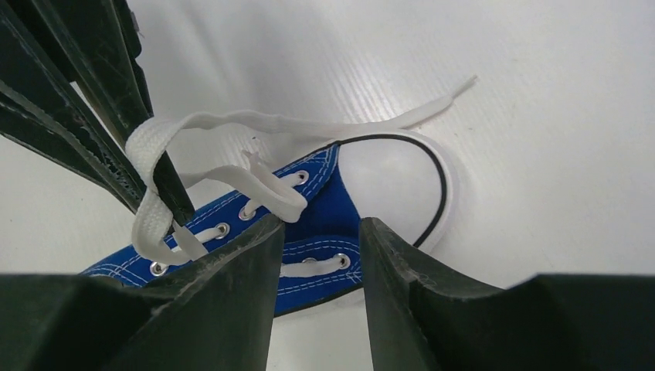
**What's the left-right separation from the fingertips to the shoe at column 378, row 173?**
Right by 0.03 meters.

**Along the approach direction, how far is the shoe past the fingertips?**
About 0.03 meters.

